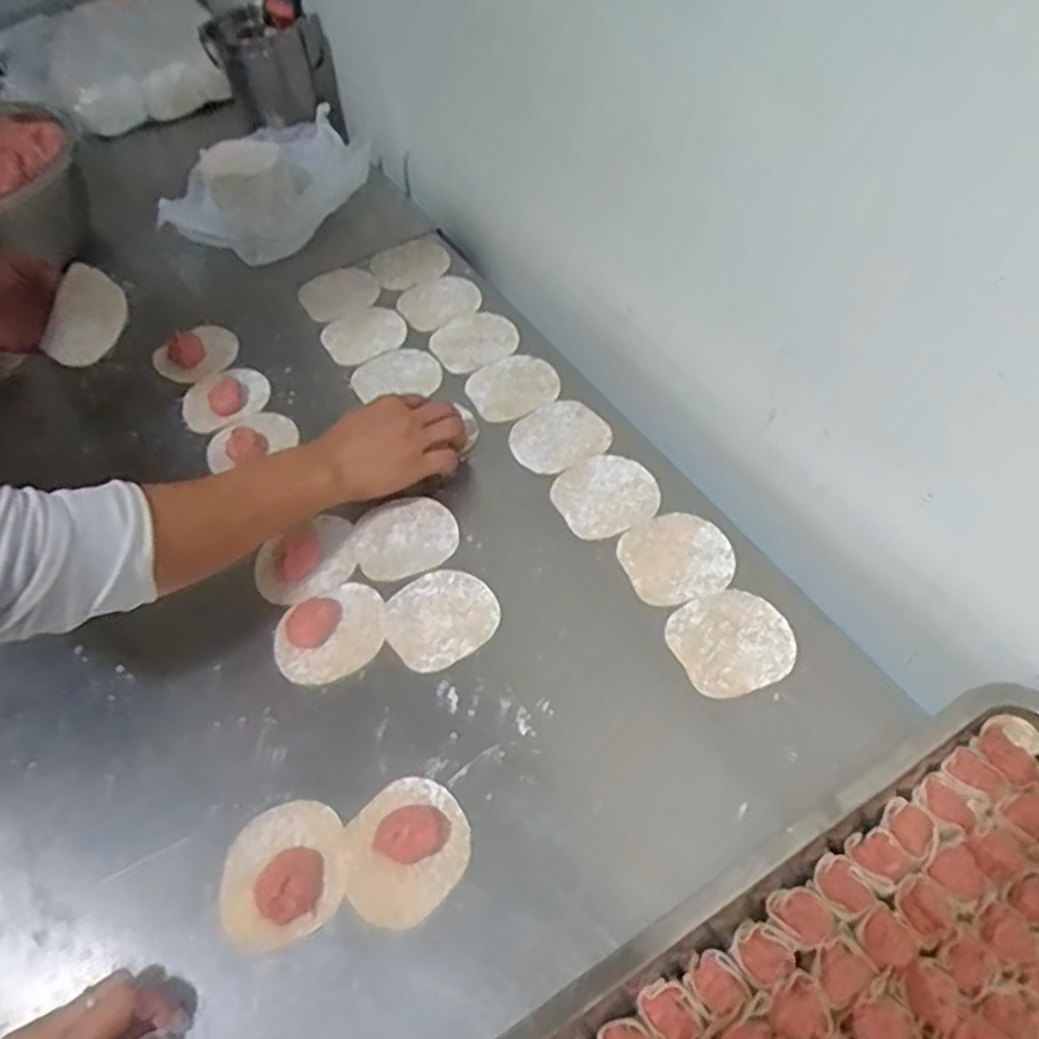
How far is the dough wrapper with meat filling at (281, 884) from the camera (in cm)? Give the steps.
Opposite edges: (282, 804), (282, 946)
Real size ≈ 8.9 cm
Apparent size = 946 - 804 = 142 px
Focal length ≈ 800 px
Depth = focal length · real size / apparent size = 800 · 8.9 / 142 = 50.1 cm
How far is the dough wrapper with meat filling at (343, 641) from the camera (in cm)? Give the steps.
Opposite edges: (273, 634), (384, 633)
Real size ≈ 8.6 cm
Apparent size = √((384 - 273)² + (634 - 633)²) = 111 px
Depth = focal length · real size / apparent size = 800 · 8.6 / 111 = 62.0 cm
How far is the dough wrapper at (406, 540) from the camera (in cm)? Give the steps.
Opposite edges: (353, 540), (460, 540)
Real size ≈ 8.8 cm
Apparent size = 460 - 353 = 107 px
Depth = focal length · real size / apparent size = 800 · 8.8 / 107 = 65.8 cm
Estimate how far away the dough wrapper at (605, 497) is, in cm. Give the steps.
Opposite edges: (563, 518), (650, 473)
Real size ≈ 8.3 cm
Apparent size = √((650 - 563)² + (518 - 473)²) = 98 px
Depth = focal length · real size / apparent size = 800 · 8.3 / 98 = 67.8 cm
